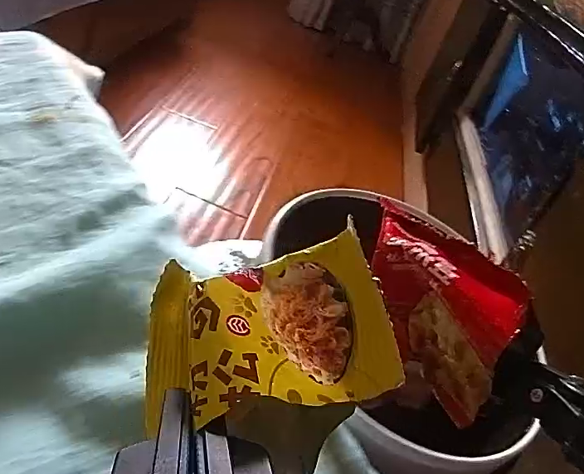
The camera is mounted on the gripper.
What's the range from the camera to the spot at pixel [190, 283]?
117 millimetres.
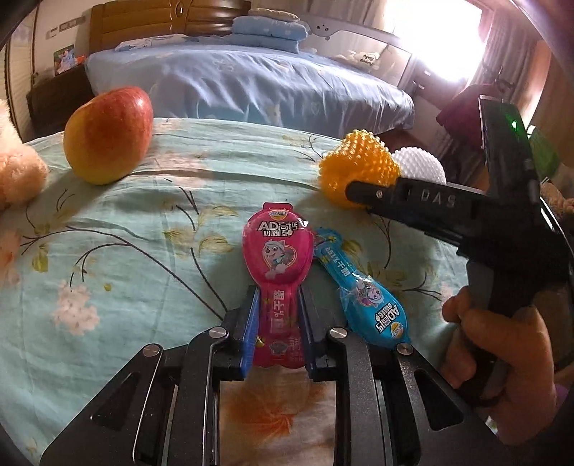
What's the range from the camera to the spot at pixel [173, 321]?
107 millimetres.
